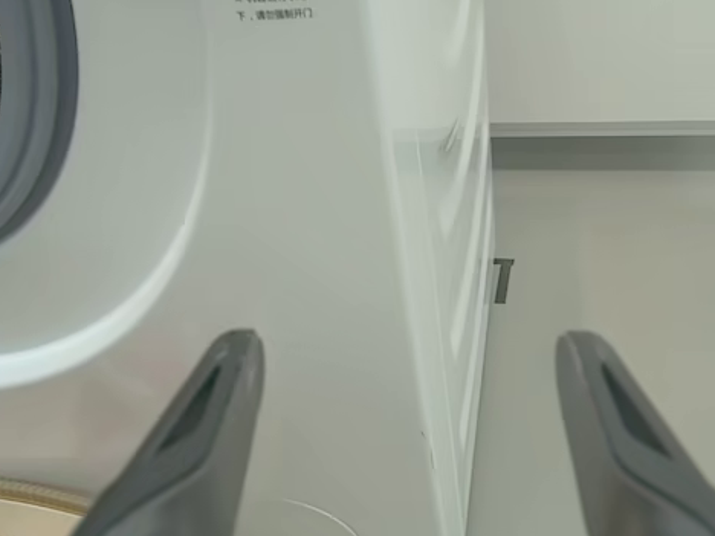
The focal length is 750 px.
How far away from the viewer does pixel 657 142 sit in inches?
34.61

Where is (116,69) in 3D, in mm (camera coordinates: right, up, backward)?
(-84, 68, -271)

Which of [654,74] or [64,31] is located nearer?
[64,31]

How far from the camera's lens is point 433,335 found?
13.29 inches

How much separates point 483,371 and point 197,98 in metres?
0.400

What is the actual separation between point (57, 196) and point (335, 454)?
0.166 m

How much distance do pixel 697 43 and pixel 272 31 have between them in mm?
628

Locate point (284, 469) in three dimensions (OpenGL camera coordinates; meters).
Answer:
(-0.037, -0.100, -0.364)

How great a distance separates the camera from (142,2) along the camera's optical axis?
255mm

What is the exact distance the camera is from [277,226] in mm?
279

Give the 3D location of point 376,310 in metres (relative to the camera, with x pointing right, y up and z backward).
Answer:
(0.006, -0.017, -0.295)

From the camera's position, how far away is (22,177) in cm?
30.3

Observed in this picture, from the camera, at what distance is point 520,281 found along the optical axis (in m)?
0.699

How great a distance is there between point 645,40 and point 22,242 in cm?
62.9

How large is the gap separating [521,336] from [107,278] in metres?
0.399

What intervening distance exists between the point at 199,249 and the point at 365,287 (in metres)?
0.065

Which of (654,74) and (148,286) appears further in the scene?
(654,74)

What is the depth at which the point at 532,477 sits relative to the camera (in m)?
0.511

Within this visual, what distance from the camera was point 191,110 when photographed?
271 mm

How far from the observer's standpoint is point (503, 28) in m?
0.768

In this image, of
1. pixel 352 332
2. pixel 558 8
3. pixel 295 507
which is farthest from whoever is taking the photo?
pixel 558 8

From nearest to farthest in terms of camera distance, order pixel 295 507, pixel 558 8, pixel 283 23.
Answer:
pixel 283 23 < pixel 295 507 < pixel 558 8

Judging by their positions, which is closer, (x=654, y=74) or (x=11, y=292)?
(x=11, y=292)
